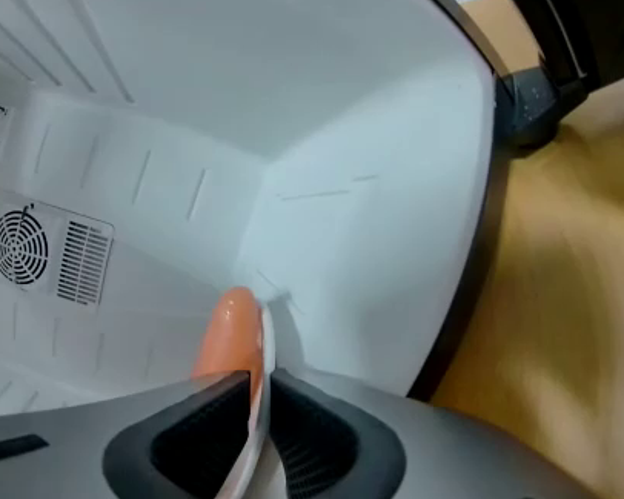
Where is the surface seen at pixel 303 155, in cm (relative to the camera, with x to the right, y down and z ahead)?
(-0.5, -7.3, 17.5)

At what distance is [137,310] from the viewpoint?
204 mm

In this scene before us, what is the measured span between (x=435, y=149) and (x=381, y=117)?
4.1cm

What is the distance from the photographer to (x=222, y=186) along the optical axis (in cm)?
23.1

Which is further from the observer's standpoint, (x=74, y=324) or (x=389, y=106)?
(x=74, y=324)

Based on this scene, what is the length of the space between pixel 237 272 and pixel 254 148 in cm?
13.3

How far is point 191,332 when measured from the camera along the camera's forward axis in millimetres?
234

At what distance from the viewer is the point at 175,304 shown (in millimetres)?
224

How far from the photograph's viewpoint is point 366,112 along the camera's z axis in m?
0.118

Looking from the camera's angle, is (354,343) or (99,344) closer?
(354,343)

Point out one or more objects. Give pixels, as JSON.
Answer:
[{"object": "plate", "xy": [258, 430]}, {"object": "fan vent", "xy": [17, 244]}, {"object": "orange food", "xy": [226, 337]}]

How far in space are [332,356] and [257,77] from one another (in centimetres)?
15.1

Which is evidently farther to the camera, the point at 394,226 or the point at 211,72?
the point at 211,72

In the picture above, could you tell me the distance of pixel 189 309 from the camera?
0.231 m

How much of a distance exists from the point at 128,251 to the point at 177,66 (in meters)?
0.183

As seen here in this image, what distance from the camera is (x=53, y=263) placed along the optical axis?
5.92 inches

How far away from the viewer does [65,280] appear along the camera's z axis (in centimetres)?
16.0

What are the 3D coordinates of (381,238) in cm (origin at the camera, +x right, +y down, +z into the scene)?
(2.7, -0.4, 9.1)
